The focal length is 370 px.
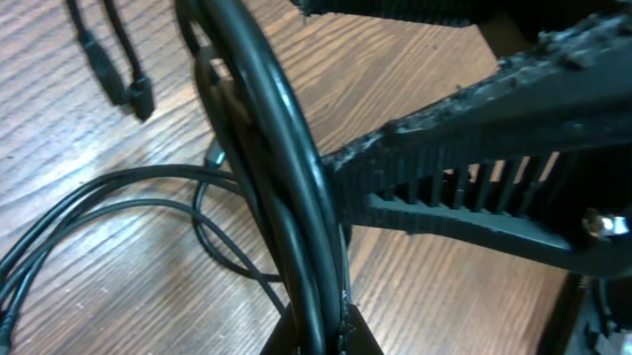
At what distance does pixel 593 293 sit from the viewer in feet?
1.112

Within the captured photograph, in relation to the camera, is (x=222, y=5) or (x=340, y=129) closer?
(x=222, y=5)

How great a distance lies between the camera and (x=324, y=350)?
0.247 ft

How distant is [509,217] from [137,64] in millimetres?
233

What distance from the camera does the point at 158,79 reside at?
0.242 metres

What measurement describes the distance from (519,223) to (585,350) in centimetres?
34.1

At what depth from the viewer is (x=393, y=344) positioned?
0.886ft

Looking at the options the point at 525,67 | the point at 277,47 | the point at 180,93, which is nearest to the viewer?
the point at 525,67

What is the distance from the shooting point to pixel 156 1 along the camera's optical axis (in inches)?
9.98

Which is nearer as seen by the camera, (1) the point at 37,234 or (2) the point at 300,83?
(1) the point at 37,234

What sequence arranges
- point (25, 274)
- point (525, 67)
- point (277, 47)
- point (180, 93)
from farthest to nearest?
point (277, 47) > point (180, 93) > point (25, 274) > point (525, 67)

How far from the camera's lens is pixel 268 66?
6.9 centimetres

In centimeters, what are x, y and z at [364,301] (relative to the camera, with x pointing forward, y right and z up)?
(26.8, 3.6, -9.0)

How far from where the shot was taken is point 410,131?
66mm

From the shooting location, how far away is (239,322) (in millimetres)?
228

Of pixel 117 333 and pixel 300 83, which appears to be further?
pixel 300 83

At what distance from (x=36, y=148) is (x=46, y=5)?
0.087 metres

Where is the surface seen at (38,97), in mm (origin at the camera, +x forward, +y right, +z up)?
(211, -153, 44)

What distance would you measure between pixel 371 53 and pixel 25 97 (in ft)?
0.808

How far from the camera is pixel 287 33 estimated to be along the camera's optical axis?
11.55 inches

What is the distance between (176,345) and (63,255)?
77mm

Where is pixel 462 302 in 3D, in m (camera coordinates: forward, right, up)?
(0.307, 0.124, -0.106)

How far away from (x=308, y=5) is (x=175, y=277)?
166 millimetres
